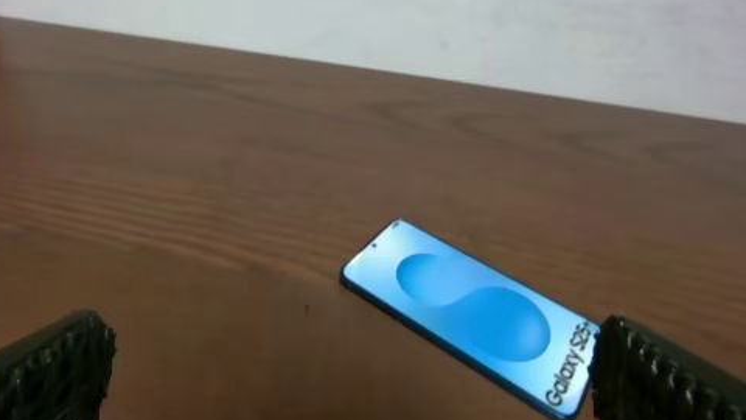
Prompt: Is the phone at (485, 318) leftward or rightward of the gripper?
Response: Right.

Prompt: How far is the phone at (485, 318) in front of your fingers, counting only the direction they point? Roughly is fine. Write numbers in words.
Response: One hundred sixty-six millimetres.

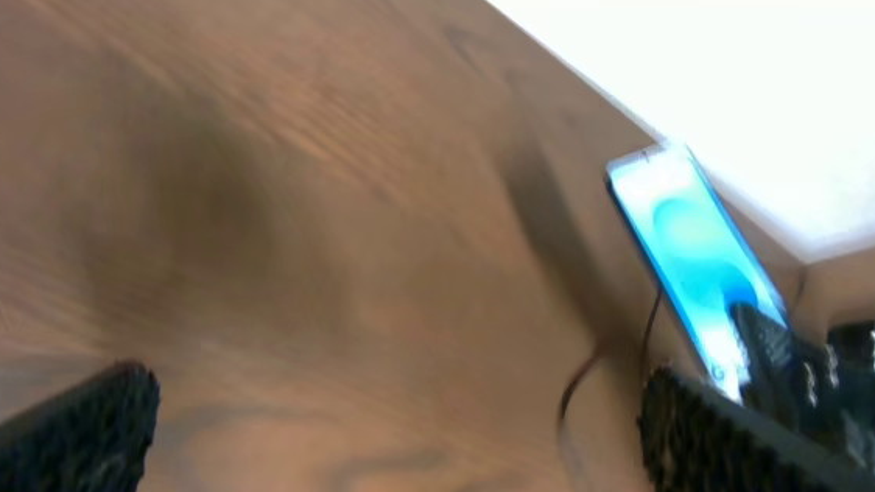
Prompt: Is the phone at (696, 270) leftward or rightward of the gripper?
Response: Right.

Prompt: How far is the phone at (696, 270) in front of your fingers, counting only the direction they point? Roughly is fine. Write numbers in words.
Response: Two hundred twenty-three millimetres.

